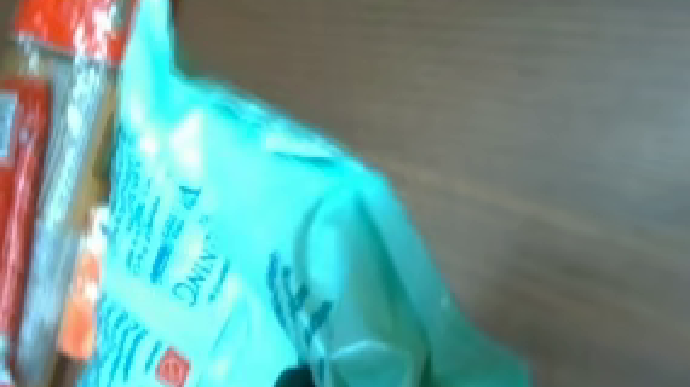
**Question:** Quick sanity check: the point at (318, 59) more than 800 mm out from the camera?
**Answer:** nope

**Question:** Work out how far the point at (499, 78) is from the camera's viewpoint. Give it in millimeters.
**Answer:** about 354 mm

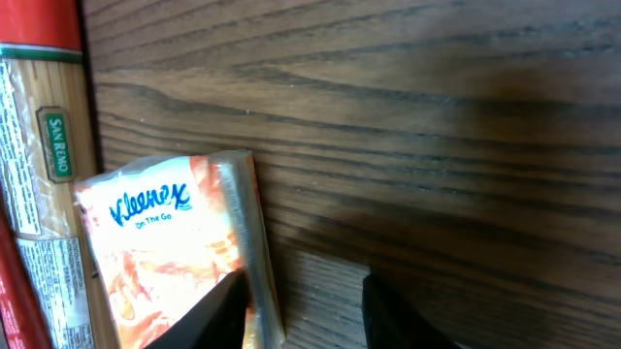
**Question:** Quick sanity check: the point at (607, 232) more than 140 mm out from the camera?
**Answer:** nope

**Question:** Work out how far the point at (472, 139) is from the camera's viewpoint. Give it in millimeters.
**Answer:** about 76 mm

